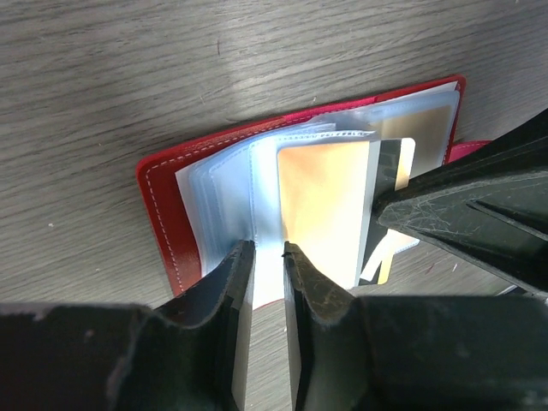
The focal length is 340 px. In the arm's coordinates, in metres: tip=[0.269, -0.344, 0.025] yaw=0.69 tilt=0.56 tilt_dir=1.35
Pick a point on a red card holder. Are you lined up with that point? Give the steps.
Red card holder: pixel (157, 169)
Spot straight below the gripper: (265, 245)
Offset right in the image ~ -0.039 m
Offset up in the image ~ 0.044 m
Image right, in the arm's axes = (cos(yaw), sin(yaw)) = (cos(0.69), sin(0.69)) = (0.771, 0.637)
Image up, in the arm's axes = (-sin(yaw), cos(yaw)) = (-0.637, 0.771)
Move = offset right * image right + offset up * image up = -0.039 * (0.771, 0.637) + 0.044 * (-0.637, 0.771) = (-0.058, 0.009) m
Goal = tip + move = (0.269, -0.344) + (-0.058, 0.009) = (0.211, -0.335) m
Distance to move = sqrt((-0.058)**2 + 0.009**2) = 0.059 m
Lined up (within 0.02 m)? 0.059 >= 0.02, so no
